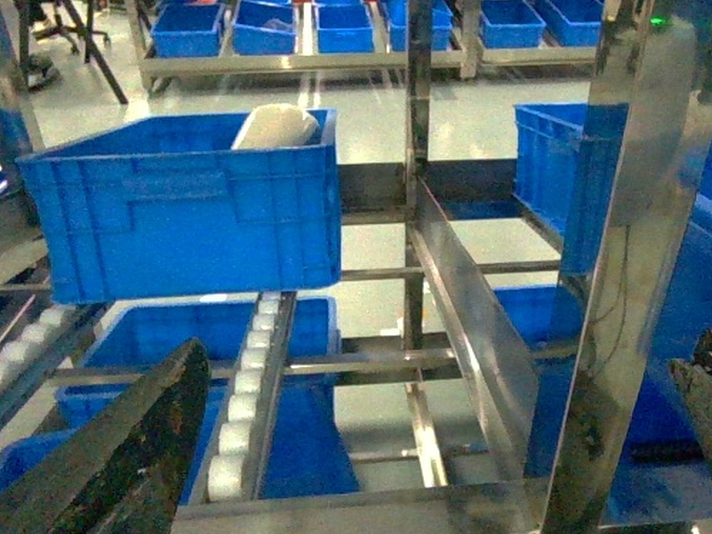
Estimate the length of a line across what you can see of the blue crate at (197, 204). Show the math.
Actual span ≈ 29.8 cm
Opposite edges: (39, 215), (338, 195)
Span in the image = √((338 − 39)² + (215 − 195)²) = 300 px
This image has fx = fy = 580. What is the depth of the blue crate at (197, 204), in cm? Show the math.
Depth = focal length × actual span ÷ span in the image = 580 × 29.8 ÷ 300 = 57.6 cm
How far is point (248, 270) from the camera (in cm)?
63.4
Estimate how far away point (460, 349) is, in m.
0.620
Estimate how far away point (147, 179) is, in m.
0.578
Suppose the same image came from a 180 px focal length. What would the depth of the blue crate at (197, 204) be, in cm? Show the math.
Depth = focal length × actual span ÷ span in the image = 180 × 29.8 ÷ 300 = 17.9 cm
